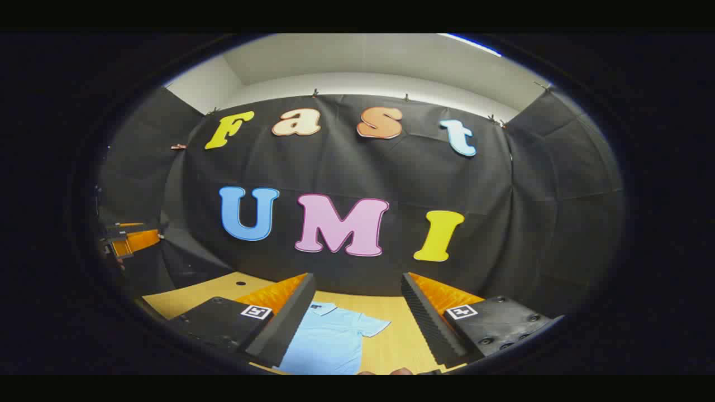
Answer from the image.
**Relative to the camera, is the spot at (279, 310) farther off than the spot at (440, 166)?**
no

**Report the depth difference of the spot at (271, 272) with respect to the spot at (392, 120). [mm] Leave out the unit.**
107

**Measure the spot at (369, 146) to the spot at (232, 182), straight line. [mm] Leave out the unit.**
691

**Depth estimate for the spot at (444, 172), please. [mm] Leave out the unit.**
671

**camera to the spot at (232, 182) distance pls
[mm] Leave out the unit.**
641

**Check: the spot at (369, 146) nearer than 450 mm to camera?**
no

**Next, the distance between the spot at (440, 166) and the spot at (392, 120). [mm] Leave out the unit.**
333

